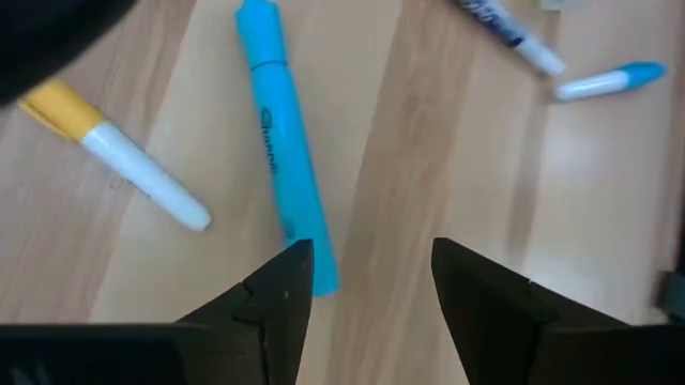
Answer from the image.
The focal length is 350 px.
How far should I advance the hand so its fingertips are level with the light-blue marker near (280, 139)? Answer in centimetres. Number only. 3.8
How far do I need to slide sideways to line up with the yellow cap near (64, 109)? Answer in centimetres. left by 10.5
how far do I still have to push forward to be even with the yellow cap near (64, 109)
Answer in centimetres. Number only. 2.2
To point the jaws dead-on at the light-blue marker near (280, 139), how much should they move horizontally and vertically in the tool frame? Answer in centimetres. left by 3.5; up by 3.0
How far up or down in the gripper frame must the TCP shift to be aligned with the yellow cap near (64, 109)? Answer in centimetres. up by 4.3
